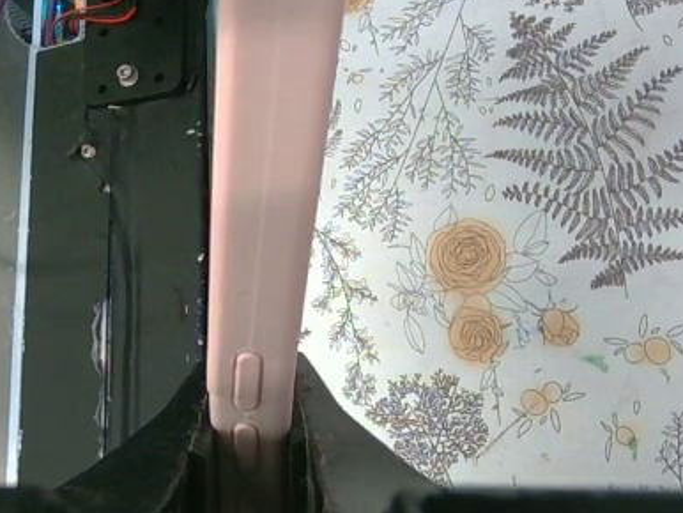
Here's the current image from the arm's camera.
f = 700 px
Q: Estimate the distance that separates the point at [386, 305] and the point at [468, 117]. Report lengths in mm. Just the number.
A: 111
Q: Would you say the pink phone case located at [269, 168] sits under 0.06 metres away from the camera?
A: no
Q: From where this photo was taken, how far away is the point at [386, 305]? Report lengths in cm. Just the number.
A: 37.3
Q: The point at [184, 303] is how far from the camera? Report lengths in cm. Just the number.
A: 39.6
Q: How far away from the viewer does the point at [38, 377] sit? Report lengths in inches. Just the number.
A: 15.8
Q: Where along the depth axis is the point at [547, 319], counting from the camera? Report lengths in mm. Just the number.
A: 355
